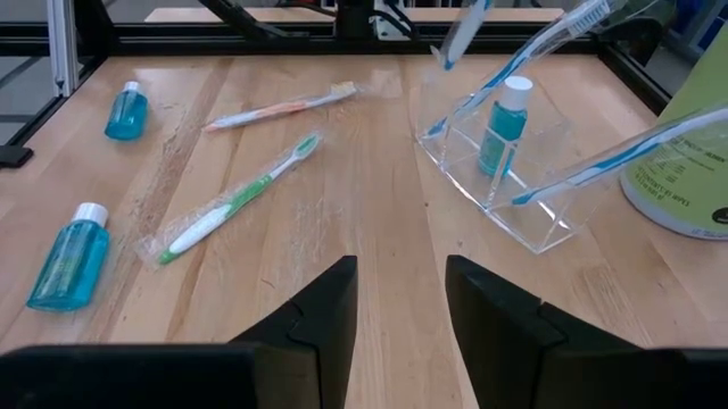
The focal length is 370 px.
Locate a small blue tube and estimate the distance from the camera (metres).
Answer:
(503, 118), 0.308 metres

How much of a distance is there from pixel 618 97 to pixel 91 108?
65.7cm

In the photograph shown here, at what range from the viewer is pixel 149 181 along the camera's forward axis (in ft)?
1.17

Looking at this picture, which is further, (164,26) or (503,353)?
(164,26)

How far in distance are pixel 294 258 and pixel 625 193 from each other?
1.019 ft

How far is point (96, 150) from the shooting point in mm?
385

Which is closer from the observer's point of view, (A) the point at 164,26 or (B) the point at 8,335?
(B) the point at 8,335

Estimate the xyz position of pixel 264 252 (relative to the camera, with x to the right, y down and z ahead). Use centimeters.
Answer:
(-8.3, 3.8, 29.9)

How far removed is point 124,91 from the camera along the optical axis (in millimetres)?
420

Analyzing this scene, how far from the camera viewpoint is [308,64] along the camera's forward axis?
517 mm

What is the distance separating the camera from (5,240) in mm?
304

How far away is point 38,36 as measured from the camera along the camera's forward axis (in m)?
0.54

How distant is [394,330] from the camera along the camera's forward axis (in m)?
0.26

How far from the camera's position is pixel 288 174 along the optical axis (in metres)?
0.36

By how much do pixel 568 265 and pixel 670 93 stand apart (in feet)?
1.01

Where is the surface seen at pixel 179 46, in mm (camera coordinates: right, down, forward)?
(-270, -231, 526)

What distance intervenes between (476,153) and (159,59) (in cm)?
46.2

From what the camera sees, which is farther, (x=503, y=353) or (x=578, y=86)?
(x=578, y=86)
